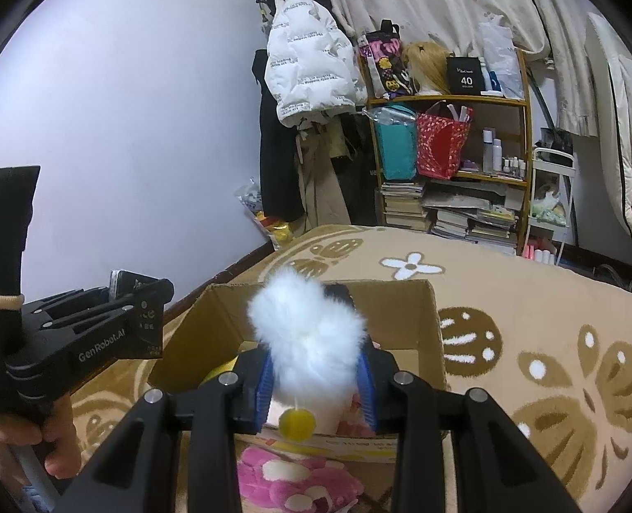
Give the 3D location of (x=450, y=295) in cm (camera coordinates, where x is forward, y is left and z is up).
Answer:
(33.9, -20.0, -5.7)

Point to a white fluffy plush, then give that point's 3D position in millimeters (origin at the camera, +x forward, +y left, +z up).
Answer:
(308,325), at (108, 3, -30)

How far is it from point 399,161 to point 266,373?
104.9 centimetres

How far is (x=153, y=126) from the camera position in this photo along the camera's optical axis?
83.0 centimetres

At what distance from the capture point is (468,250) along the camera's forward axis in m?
0.437

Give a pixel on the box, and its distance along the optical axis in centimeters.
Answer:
(398, 316), 24.8 centimeters

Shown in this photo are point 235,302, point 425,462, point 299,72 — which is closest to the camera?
point 425,462

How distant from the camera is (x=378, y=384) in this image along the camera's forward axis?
0.240 feet

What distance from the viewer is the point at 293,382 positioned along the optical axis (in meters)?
0.096

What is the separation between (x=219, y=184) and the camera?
1.148 m

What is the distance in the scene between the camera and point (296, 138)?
1019 millimetres

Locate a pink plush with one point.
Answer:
(299, 482)

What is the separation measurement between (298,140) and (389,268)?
0.818 m

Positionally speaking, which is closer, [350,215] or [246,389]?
[246,389]

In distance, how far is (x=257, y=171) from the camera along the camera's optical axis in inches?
50.25

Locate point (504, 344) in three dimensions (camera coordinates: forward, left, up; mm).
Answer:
(241, -238, -108)

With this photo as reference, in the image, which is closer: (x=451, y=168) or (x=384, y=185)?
(x=451, y=168)

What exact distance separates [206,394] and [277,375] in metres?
0.039

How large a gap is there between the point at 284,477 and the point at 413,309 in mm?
196

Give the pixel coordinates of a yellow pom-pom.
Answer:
[296,424]

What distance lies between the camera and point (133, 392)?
284mm
